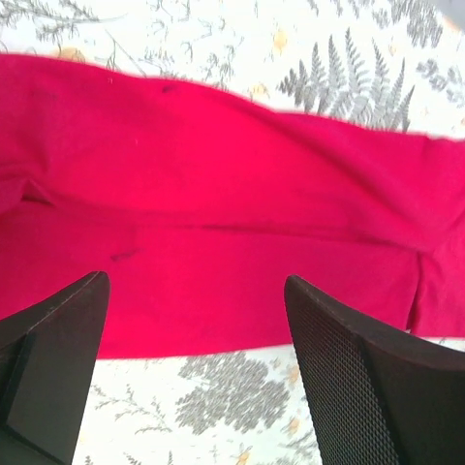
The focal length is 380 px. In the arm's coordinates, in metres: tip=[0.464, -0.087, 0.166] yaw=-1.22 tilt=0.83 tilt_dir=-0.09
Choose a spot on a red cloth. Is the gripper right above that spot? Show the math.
Red cloth: at (183, 189)
Spot straight below the gripper: (114, 234)
Offset right in the picture ≈ 0.053 m
Offset up in the picture ≈ 0.033 m
Picture right, in the arm's axes = (cos(yaw), sin(yaw)) = (cos(-1.22), sin(-1.22)) = (0.344, -0.939)
Picture up, in the arm's axes = (-sin(yaw), cos(yaw)) = (0.939, 0.344)
Move = offset right × picture right + offset up × picture up = 0.053 × (0.344, -0.939) + 0.033 × (0.939, 0.344) = (0.049, -0.038) m
New position = tip + move = (0.464, -0.087) + (0.049, -0.038) = (0.513, -0.125) m
Distance to move = √(0.049² + (-0.038)²) = 0.062 m
Lined up (within 0.02 m)? 0.062 ≥ 0.02, so no
